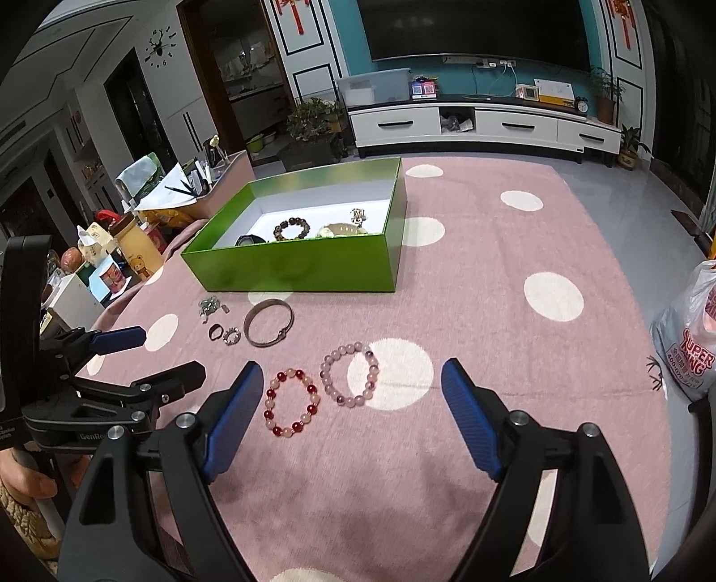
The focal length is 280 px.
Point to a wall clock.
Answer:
(158, 47)

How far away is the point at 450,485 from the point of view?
14.9cm

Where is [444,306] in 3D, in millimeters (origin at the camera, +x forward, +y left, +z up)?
(262, -89, -16)

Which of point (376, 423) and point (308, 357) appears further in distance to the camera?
point (308, 357)

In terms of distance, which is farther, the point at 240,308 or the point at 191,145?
the point at 191,145

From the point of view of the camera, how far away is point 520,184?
1.310 feet

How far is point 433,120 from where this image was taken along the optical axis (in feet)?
4.960

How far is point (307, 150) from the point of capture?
171.2 cm

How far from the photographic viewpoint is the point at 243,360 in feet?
0.883

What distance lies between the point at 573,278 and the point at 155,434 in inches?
14.51

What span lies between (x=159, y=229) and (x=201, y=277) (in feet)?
1.111

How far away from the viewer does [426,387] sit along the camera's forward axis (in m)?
0.210

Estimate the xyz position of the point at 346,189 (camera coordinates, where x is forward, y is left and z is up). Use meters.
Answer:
(0.430, 0.013, 0.166)

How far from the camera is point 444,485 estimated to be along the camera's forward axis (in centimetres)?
15.0

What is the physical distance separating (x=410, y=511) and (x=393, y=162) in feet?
1.376

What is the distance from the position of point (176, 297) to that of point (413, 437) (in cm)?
40.1

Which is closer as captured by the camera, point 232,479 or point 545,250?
point 232,479

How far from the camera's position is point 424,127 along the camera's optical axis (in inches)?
61.68
